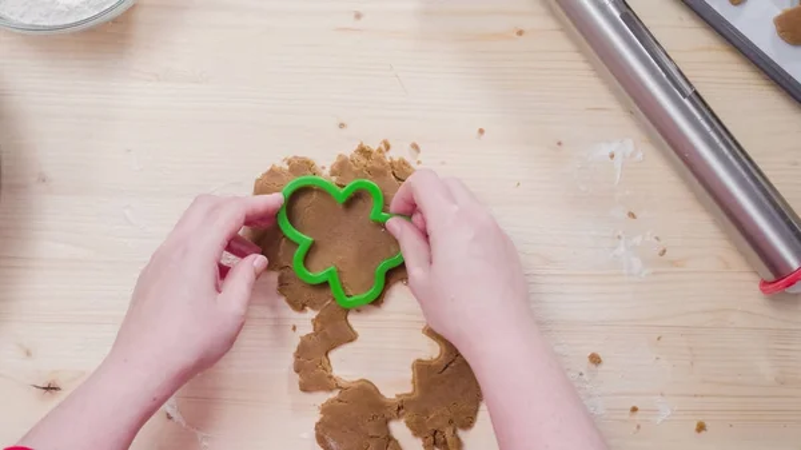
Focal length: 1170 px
**Question:** Distance of the green cookie cutter at pixel 309,241 from the lens (centimeters)?
**Answer:** The depth is 85.2 centimeters.

**Question:** What is the distance between the camera and the spot at pixel 138,24 (centimeters)?
**Answer:** 89.4 centimeters, roughly.

**Question:** Find the distance between the spot at pixel 311,148 and the camera. Report lengths in centimeters.
**Answer:** 88.3 centimeters or so.

**Question:** The green cookie cutter at pixel 309,241 from the spot at pixel 231,31, distance (centimeters)?
**Answer:** Approximately 17.6 centimeters.

**Question:** how far away is the spot at pixel 231,31 from the camera in this shot
Report lengths in centimeters.
**Answer:** 89.4 centimeters or so.

**Question:** What's the as-the-crow-flies distance from the spot at pixel 24,220 to the spot at pixel 138,24 (centimeters)?
**Answer:** They're about 17.1 centimeters apart.

